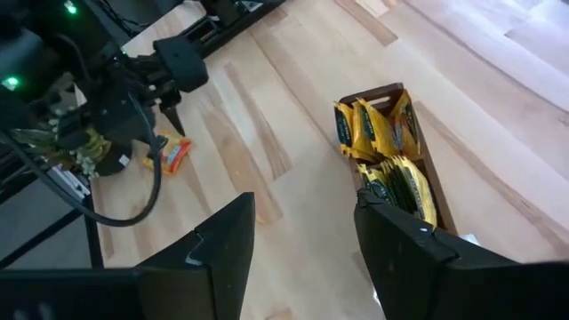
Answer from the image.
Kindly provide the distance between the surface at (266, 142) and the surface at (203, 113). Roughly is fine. 5 in
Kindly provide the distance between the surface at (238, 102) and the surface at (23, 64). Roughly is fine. 11 in
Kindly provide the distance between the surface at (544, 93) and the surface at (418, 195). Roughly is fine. 9 in
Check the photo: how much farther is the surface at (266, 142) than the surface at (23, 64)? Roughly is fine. 7 in
